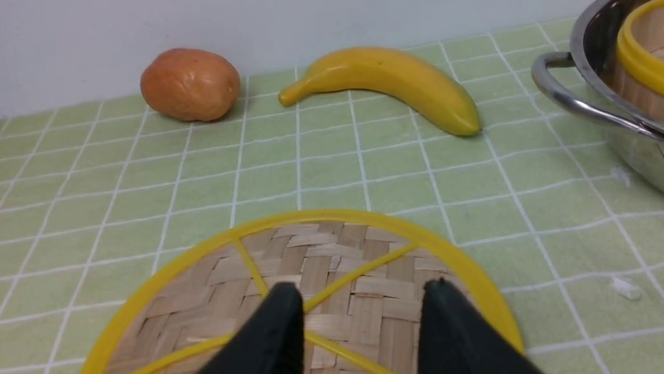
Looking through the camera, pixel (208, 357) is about 28.1 cm away.
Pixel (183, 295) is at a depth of 32.1 cm.
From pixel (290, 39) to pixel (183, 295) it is 29.9 cm.
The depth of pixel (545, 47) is 51.1 cm.
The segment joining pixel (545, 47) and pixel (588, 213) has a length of 22.0 cm.
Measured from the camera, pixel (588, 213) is 34.5 cm away.
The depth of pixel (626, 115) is 30.2 cm.
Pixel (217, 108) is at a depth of 49.2 cm.
